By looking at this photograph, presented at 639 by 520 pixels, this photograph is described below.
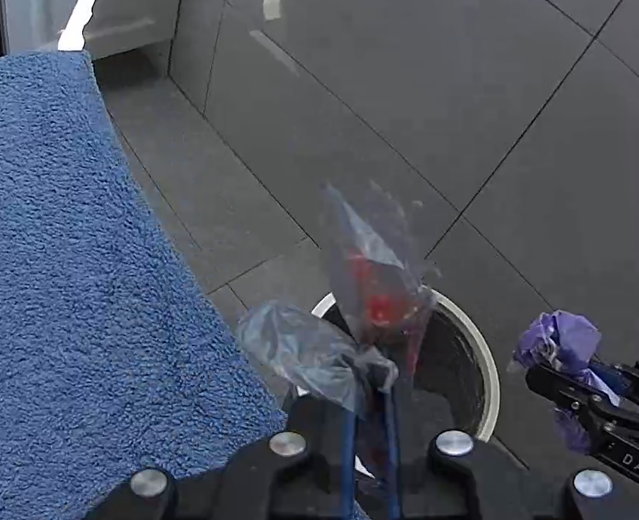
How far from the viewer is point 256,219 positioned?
888 millimetres

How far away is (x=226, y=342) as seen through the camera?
24.1cm

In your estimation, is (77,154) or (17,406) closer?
(17,406)

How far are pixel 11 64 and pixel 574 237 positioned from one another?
613mm

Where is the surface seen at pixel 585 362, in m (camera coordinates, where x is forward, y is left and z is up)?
(0.230, -0.157, -0.064)

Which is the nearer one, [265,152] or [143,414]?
[143,414]

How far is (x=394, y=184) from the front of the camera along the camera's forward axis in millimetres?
659

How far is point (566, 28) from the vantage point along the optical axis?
0.36 metres

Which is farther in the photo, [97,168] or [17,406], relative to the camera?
[97,168]

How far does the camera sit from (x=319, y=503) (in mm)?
72

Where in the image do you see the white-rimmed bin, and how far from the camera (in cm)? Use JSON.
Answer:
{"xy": [484, 367], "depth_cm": 51.7}

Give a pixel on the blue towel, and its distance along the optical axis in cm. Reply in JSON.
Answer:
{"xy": [12, 257], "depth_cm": 21.9}

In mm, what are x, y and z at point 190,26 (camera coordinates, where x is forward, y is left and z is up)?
(882, 300, 511)

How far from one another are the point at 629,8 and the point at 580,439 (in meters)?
0.39

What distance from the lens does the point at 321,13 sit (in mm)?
600

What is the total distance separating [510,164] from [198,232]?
1.871 feet

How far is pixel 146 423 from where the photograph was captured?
0.655ft

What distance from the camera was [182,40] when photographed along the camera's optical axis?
93.0 centimetres

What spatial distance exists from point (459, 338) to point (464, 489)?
1.650 ft
